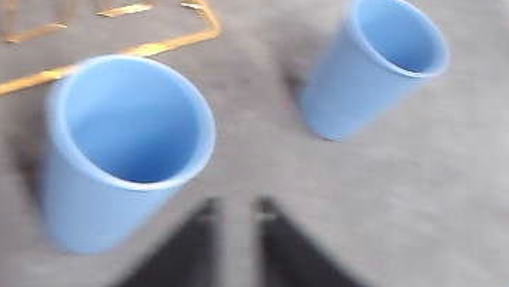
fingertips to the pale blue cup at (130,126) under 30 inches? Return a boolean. true
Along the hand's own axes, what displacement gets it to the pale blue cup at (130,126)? left by 2.5 inches; down by 3.4 inches; forward by 9.4 inches
